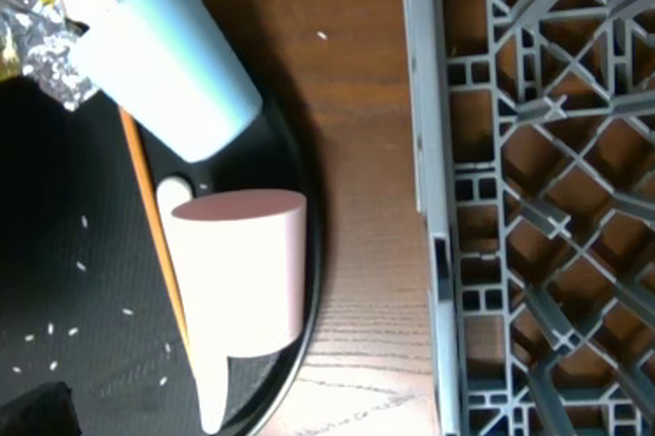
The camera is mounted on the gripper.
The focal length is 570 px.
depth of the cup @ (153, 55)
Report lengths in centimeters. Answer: Close to 28.5 cm.
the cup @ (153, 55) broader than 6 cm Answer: yep
